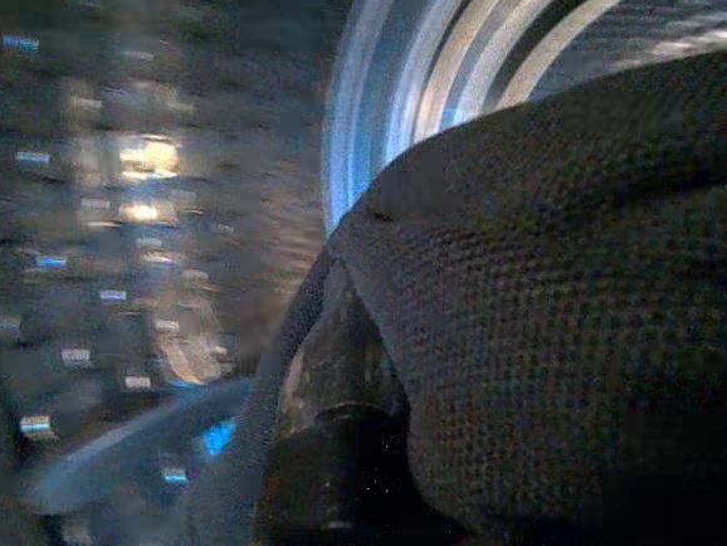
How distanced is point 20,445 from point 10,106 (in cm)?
19.6

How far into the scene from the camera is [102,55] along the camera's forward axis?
347 mm

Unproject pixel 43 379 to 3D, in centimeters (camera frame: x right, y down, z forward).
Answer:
(-18.6, 6.2, 29.4)

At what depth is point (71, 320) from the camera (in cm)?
32.1

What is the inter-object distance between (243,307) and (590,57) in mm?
367

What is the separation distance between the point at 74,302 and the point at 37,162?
90 millimetres

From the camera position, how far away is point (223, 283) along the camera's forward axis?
432mm

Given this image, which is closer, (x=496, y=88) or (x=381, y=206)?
(x=381, y=206)

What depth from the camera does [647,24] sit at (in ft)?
1.30

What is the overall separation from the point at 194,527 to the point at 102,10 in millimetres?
353

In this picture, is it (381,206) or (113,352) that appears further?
(113,352)

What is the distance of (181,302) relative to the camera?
1.318 ft

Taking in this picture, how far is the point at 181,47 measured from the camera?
385 mm

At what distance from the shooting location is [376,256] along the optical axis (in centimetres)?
6.4

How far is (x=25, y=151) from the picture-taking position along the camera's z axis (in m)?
0.31

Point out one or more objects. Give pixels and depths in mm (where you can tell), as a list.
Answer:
- coarse dark knit cloth [562, 325]
- ribbed metal drum wall [487, 47]: 458 mm

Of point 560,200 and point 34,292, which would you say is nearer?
point 560,200

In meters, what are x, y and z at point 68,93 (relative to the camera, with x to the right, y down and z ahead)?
(-0.193, -0.117, 0.330)
